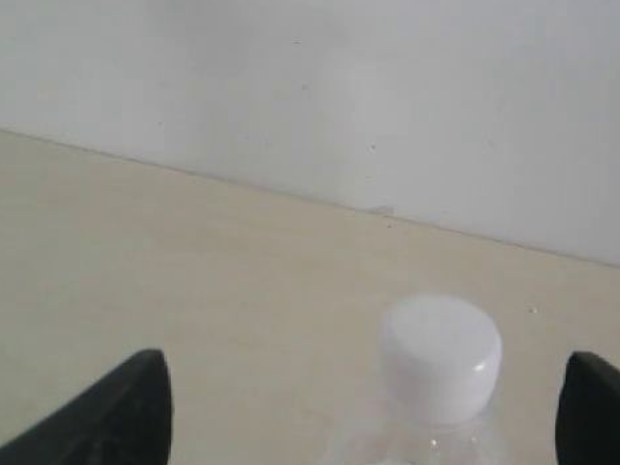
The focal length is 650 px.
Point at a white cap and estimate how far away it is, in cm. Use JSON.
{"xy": [439, 345], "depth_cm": 16.0}
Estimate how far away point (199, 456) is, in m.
0.369
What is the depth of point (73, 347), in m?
0.435
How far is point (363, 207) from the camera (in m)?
0.601
